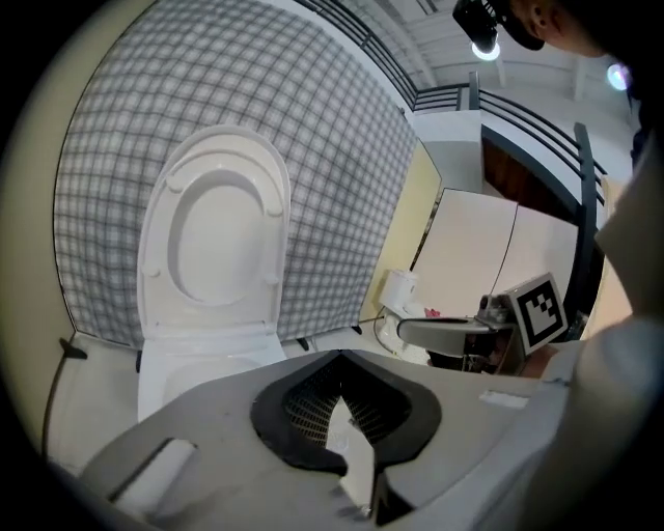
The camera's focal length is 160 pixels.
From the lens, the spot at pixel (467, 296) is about 133.2cm away.
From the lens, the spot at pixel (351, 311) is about 123.8cm away.
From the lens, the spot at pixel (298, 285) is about 84.1cm away.
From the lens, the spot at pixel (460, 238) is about 143.6cm away.
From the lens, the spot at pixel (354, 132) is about 67.4cm away.
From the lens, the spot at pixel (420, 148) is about 105.8cm away.
